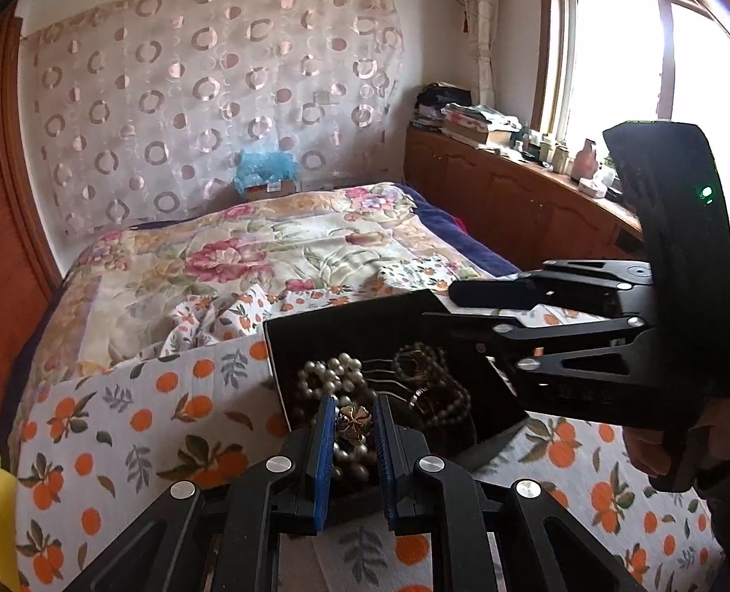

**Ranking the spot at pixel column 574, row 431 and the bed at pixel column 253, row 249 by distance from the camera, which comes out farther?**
The bed at pixel column 253, row 249.

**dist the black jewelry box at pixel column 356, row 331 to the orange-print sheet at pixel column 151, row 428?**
Around 6.9 inches.

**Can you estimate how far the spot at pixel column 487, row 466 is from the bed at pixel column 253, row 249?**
Around 36.4 inches.

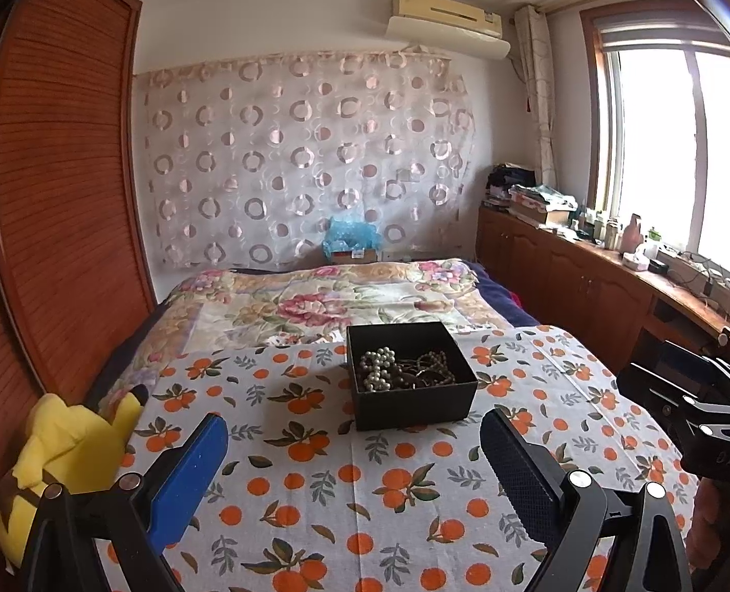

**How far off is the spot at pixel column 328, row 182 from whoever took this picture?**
Around 78.8 inches.

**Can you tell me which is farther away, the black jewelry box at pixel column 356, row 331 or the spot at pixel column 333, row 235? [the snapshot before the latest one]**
The spot at pixel column 333, row 235.

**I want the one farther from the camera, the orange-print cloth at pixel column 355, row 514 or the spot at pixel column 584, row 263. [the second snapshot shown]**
The spot at pixel column 584, row 263.

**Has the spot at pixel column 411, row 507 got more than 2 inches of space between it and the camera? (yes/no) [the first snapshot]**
Yes.

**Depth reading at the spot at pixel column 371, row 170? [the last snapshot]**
Around 79.4 inches.

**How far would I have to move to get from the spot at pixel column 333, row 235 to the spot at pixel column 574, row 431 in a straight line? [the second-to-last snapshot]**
Around 36.8 inches.

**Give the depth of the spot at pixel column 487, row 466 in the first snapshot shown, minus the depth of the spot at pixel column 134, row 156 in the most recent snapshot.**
-54.9 inches.

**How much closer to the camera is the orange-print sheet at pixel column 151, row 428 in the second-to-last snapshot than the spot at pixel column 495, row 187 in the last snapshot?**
75.1 inches.

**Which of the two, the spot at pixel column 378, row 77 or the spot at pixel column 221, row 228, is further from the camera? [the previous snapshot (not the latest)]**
The spot at pixel column 378, row 77.

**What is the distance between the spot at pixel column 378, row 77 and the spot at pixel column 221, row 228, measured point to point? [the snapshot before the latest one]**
Around 55.9 inches.

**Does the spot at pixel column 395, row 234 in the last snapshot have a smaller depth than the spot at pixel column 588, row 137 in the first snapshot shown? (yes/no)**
No.

